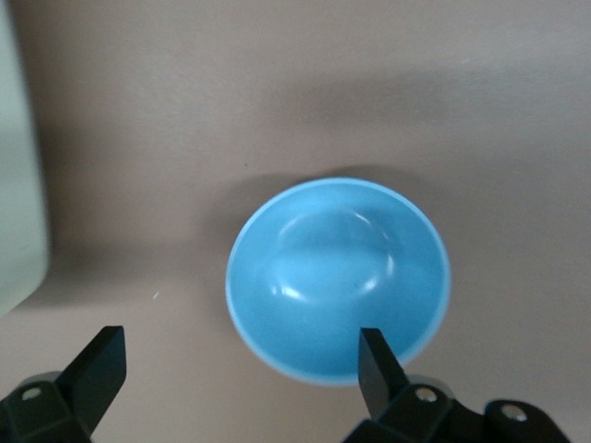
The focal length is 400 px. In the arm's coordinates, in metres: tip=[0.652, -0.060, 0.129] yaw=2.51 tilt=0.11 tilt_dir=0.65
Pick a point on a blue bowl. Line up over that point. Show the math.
Blue bowl: at (337, 257)
Spot straight below the gripper: (255, 267)
Gap right in the picture ≈ 0.055 m
Gap up in the picture ≈ 0.002 m
Picture right, in the arm's axes = (cos(yaw), sin(yaw)) = (cos(2.51), sin(2.51)) = (-0.807, 0.590)
Picture up, in the arm's axes = (-sin(yaw), cos(yaw)) = (-0.590, -0.807)
Move = gap right × picture right + gap up × picture up = 0.055 × (-0.807, 0.590) + 0.002 × (-0.590, -0.807) = (-0.046, 0.031) m
New position = tip + move = (0.652, -0.060) + (-0.046, 0.031) = (0.606, -0.029) m
Distance to move = √((-0.046)² + 0.031²) = 0.055 m
Lined up before the move (within 0.02 m)? 0.055 ≥ 0.02, so no
